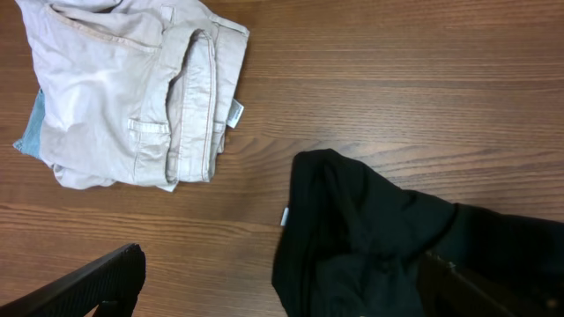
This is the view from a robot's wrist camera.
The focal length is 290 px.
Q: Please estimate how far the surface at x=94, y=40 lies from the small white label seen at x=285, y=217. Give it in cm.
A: 33 cm
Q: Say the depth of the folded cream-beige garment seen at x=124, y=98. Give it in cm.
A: 36 cm
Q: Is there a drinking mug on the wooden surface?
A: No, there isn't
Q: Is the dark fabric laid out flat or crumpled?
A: Crumpled
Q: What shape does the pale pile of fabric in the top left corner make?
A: It makes a rough, uneven rectangle that is cut off by the edge of the photo.
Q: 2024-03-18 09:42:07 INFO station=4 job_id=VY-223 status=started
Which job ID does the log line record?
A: The log line records the job ID VY-223.
